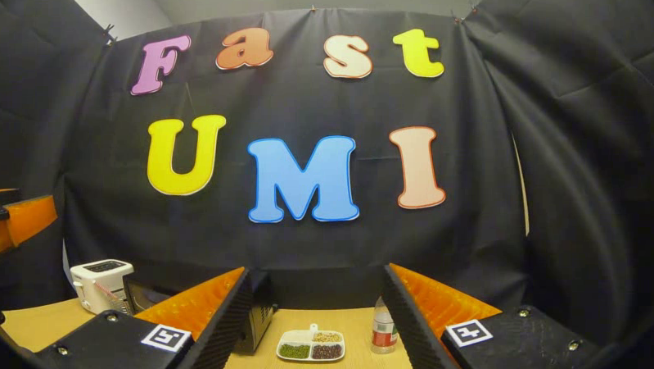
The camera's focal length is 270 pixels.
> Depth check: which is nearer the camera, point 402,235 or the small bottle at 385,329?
The small bottle at 385,329.
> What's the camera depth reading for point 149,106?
78.6cm.
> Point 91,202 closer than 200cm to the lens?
Yes.
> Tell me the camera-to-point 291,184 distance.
78.3cm.
